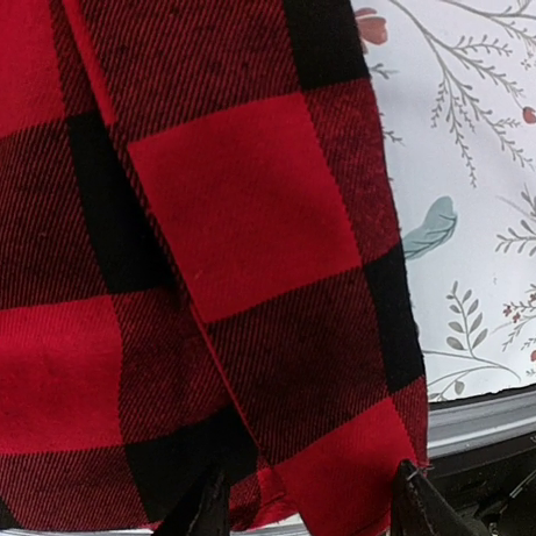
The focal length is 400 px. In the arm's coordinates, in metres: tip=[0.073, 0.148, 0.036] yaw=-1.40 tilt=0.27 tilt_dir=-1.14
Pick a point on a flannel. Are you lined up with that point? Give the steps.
Flannel: at (169, 293)
Spot straight below the gripper: (308, 476)
Gap right in the picture ≈ -0.027 m
Gap up in the picture ≈ 0.049 m
Picture right, in the arm's axes = (cos(yaw), sin(yaw)) = (cos(-1.40), sin(-1.40)) = (0.170, -0.985)
Picture up, in the arm's axes = (-sin(yaw), cos(yaw)) = (0.985, 0.170)
Move = gap right × picture right + gap up × picture up = -0.027 × (0.170, -0.985) + 0.049 × (0.985, 0.170) = (0.044, 0.035) m
Target = tip + move = (0.073, 0.148) + (0.044, 0.035) = (0.117, 0.183) m
Length of the move = √(0.044² + 0.035²) = 0.056 m
Lined up (within 0.02 m)? 0.056 ≥ 0.02, so no
